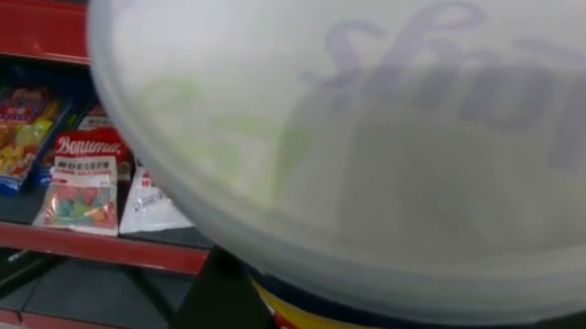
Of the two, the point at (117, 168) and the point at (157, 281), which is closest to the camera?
The point at (117, 168), I think.

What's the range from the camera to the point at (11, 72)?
The depth is 81 centimeters.

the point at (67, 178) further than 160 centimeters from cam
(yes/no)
no

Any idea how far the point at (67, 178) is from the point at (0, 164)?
Roughly 11 centimeters in a straight line.

